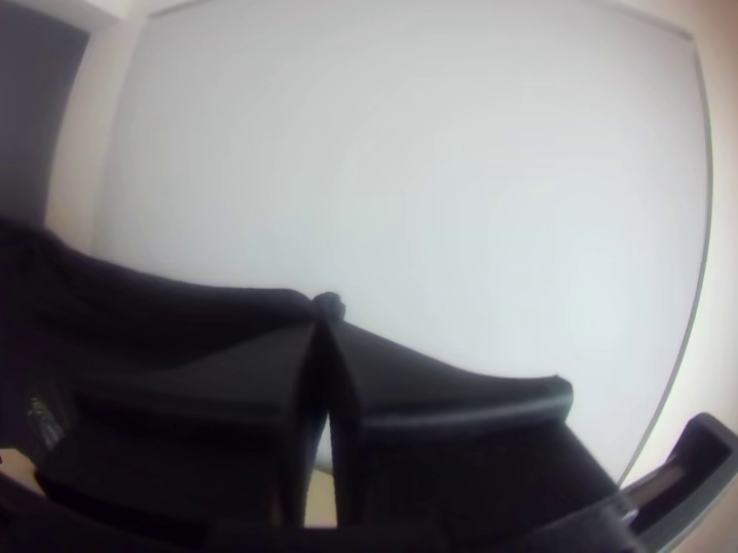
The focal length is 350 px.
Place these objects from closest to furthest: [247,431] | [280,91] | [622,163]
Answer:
[247,431]
[622,163]
[280,91]

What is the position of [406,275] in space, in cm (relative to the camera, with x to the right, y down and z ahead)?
(4.6, 0.0, 43.7)

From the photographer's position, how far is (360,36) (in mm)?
396

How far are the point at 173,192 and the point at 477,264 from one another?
46.0cm

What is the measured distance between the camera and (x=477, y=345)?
1.408 feet

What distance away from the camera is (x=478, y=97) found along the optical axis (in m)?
0.380

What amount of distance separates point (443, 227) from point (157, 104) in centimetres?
50.4

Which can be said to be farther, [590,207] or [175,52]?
[175,52]

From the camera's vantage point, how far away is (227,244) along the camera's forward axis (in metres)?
0.480

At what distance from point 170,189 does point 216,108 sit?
152mm

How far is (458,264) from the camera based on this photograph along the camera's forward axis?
0.421 meters

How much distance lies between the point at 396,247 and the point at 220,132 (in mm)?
305

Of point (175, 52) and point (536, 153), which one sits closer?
point (536, 153)

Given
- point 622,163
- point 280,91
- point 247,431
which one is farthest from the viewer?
point 280,91

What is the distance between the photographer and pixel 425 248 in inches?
16.79

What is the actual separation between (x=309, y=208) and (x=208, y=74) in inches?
11.10

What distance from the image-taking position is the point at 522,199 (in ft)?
1.281

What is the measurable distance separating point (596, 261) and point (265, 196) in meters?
0.448

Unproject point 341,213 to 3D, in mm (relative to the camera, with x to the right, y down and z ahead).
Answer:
(-34, -80, 441)

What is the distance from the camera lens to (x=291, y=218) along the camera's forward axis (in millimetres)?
456

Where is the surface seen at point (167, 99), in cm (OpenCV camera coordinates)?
(-33.1, -29.0, 46.1)

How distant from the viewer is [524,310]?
0.411m
